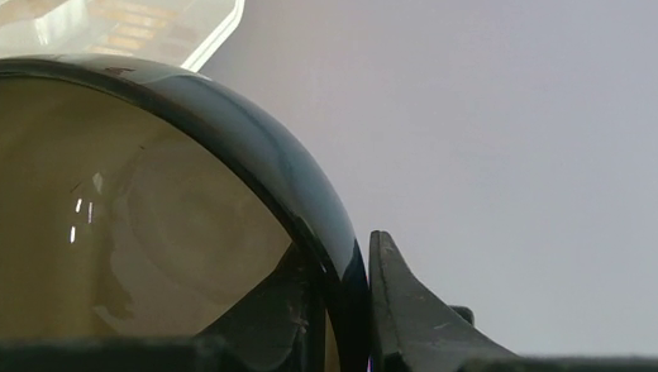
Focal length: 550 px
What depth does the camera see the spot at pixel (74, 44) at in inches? 17.1 inches
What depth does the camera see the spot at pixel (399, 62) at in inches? 31.0 inches
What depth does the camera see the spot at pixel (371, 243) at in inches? 5.1 inches
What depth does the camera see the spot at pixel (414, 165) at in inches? 31.2 inches
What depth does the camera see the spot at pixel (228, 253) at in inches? 6.7 inches
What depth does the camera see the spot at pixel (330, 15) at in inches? 31.5 inches
